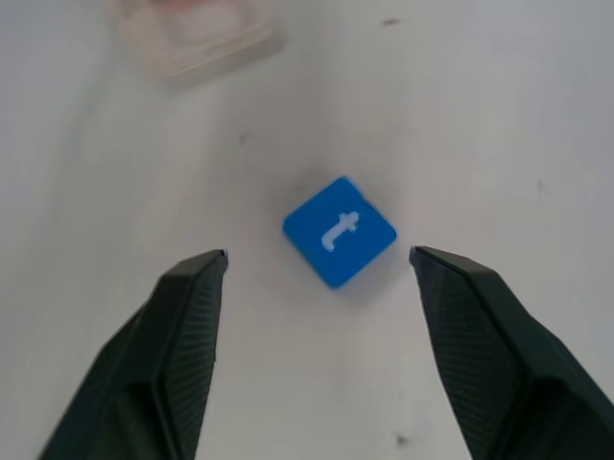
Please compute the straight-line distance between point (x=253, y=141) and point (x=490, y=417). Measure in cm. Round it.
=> 15 centimeters
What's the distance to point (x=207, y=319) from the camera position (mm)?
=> 79 millimeters
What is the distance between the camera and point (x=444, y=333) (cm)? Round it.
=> 8 centimeters
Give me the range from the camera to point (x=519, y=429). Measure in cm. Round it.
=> 6 centimeters
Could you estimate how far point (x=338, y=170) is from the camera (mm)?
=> 180 millimeters
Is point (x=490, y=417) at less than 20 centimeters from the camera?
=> yes
